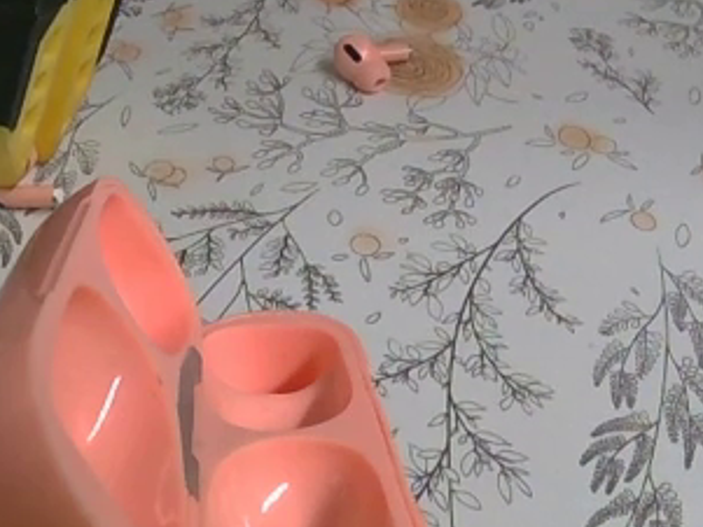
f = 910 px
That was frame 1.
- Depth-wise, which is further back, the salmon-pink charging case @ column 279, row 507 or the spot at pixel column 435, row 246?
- The spot at pixel column 435, row 246.
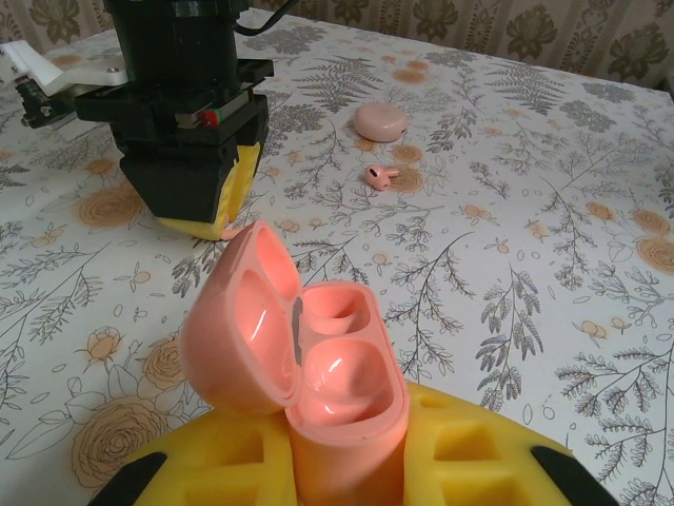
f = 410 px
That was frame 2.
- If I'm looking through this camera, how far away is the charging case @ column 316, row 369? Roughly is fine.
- Around 0.08 m.
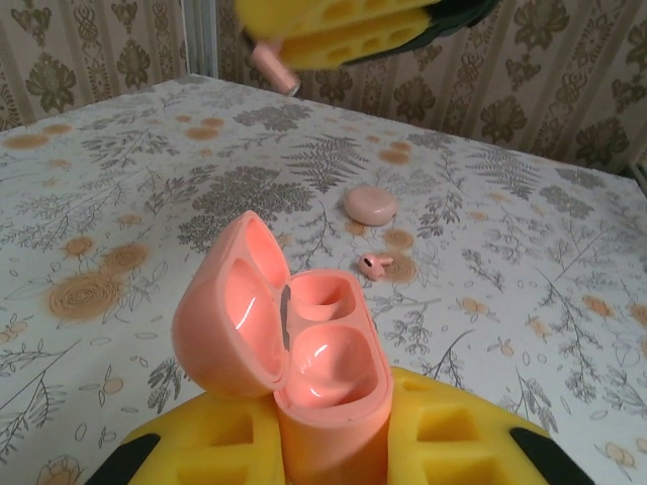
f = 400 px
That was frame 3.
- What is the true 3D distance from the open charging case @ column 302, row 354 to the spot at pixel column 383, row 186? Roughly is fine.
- Around 0.36 m.
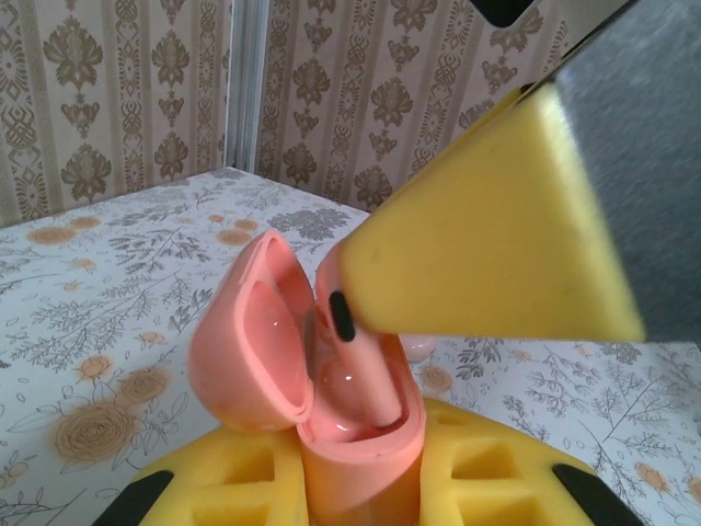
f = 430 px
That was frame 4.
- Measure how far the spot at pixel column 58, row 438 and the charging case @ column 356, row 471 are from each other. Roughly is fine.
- Around 0.26 m.
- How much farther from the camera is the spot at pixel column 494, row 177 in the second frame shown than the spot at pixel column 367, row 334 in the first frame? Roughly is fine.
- 0.10 m.
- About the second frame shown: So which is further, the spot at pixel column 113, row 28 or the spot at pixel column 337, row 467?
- The spot at pixel column 113, row 28.
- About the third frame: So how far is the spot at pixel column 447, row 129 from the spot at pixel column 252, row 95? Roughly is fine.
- Around 0.32 m.
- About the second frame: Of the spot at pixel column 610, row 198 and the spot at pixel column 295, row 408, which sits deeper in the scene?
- The spot at pixel column 610, row 198.
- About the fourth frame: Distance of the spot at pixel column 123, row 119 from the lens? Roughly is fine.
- Around 0.55 m.
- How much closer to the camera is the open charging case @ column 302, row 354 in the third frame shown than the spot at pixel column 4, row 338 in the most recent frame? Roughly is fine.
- 0.22 m.
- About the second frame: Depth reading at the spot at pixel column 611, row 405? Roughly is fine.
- Around 0.21 m.
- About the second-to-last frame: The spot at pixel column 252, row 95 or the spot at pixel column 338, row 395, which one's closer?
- The spot at pixel column 338, row 395.
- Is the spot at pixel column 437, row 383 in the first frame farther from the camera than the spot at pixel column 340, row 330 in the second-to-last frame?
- Yep.
